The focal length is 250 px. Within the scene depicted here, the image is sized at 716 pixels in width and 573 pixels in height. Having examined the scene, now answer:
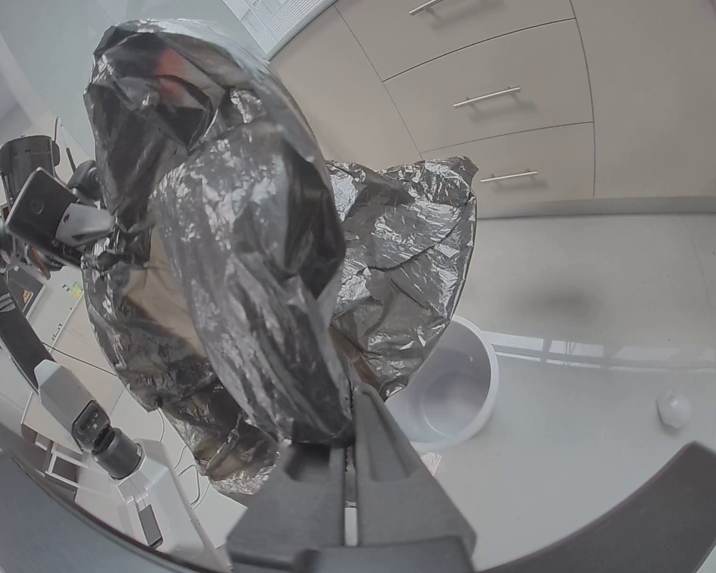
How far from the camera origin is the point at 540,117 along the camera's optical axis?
0.40 m

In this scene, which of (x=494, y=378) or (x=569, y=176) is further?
(x=569, y=176)

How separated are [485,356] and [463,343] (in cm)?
6.5

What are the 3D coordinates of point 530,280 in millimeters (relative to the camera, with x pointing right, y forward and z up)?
(473, 612, 4)

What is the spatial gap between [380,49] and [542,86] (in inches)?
14.36

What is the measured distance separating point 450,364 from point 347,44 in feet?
2.63

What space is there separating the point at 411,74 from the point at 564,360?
2.421 feet

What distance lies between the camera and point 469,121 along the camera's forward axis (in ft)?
1.62

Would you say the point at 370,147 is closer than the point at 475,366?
No

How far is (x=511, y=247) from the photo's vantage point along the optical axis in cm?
69.8

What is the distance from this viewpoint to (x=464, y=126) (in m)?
0.51

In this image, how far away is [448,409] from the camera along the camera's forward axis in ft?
1.81

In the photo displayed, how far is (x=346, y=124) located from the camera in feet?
2.10

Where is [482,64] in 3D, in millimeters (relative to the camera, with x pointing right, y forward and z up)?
(267, 362, 445)

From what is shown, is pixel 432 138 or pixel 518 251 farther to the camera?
pixel 518 251

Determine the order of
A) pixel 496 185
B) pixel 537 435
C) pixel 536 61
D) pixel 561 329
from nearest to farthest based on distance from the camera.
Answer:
pixel 536 61 < pixel 537 435 < pixel 561 329 < pixel 496 185

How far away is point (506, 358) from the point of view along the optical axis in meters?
0.55

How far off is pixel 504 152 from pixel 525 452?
684 millimetres

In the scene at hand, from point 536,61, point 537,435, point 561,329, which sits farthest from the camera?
point 561,329

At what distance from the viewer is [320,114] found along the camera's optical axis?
2.093 feet

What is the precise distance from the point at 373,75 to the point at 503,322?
701 mm

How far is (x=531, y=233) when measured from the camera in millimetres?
682

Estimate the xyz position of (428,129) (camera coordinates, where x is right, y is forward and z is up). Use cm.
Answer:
(18.9, 55.9, 40.1)
